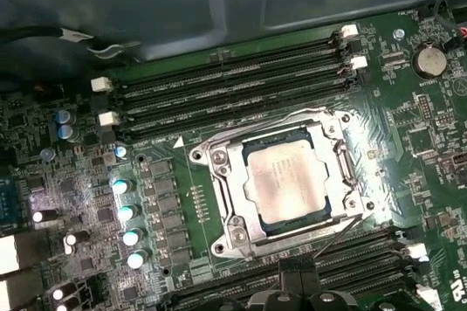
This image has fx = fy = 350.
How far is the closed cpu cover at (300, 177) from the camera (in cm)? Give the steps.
Real size ≈ 8.3 cm
Edge pixels: (216, 197), (353, 166)
Size in the image = √((353 - 216)² + (197 - 166)²) = 140 px
Depth = focal length · real size / size in the image = 350 · 8.3 / 140 = 20.8 cm
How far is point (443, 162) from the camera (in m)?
0.22
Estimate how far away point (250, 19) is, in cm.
19.6
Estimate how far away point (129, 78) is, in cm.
20.7
